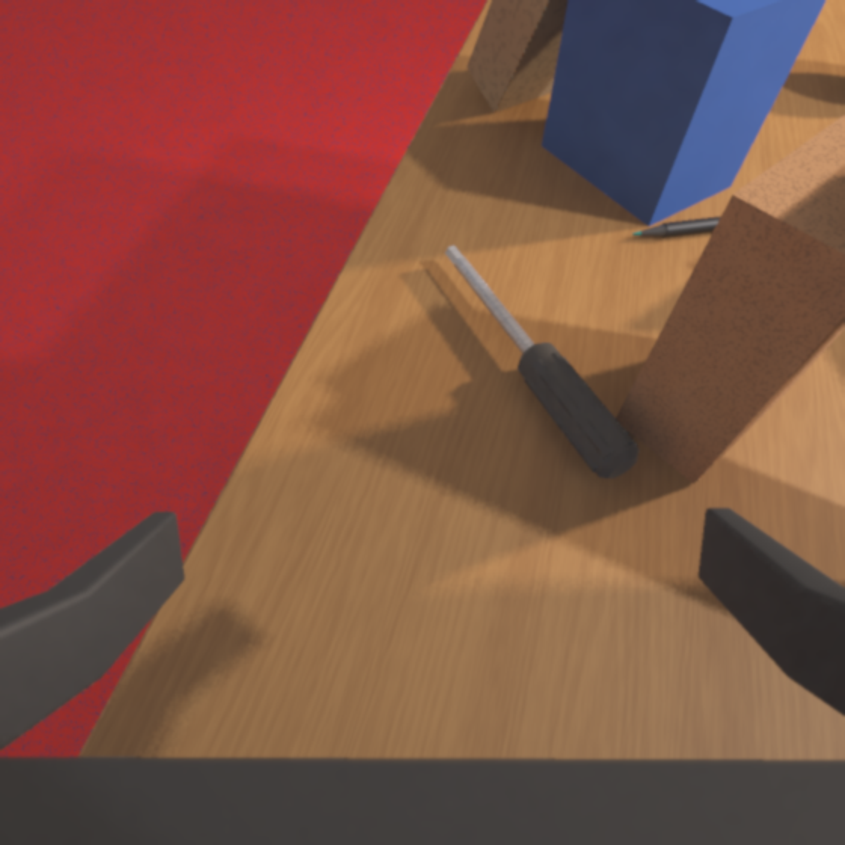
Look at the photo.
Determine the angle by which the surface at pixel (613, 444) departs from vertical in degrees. 82°.
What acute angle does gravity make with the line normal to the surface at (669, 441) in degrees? 90°.
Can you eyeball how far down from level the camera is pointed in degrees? 57°.
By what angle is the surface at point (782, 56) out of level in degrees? 90°.
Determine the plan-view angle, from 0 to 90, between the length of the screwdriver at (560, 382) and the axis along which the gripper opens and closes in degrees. 63°.
